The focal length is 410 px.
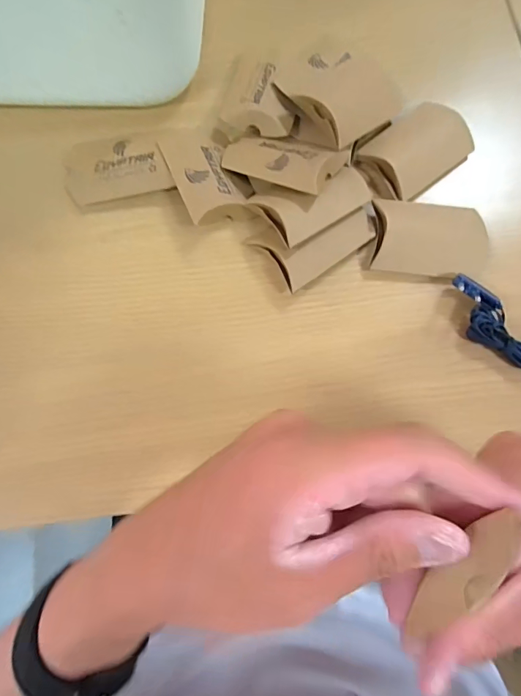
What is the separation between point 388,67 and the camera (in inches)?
14.01

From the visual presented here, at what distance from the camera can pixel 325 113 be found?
304mm

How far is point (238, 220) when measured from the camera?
321 mm

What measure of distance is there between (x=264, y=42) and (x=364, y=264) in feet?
0.722

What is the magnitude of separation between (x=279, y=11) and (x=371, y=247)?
9.54 inches

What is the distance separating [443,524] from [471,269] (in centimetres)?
23.1

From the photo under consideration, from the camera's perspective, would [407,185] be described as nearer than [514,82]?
Yes

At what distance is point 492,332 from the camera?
0.284 m

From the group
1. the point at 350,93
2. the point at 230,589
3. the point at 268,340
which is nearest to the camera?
the point at 230,589

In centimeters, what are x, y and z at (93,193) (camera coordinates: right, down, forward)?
(-13.1, -12.1, 32.2)

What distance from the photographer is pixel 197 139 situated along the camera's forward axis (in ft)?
1.078

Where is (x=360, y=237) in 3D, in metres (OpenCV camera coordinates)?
(0.075, -0.083, 0.310)

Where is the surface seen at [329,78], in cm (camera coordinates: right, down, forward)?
(5.6, -21.8, 33.4)

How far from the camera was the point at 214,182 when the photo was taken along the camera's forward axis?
0.311 meters

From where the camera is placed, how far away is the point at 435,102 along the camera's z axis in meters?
0.347

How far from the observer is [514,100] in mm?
354

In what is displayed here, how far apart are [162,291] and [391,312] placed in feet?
0.560

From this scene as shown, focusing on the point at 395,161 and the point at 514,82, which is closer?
the point at 395,161

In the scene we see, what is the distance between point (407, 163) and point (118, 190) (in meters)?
0.228

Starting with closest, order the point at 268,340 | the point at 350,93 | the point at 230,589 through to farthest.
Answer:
the point at 230,589, the point at 268,340, the point at 350,93

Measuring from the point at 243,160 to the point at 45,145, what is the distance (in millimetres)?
155

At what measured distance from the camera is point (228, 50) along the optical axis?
362mm

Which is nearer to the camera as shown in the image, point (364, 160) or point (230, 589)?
point (230, 589)
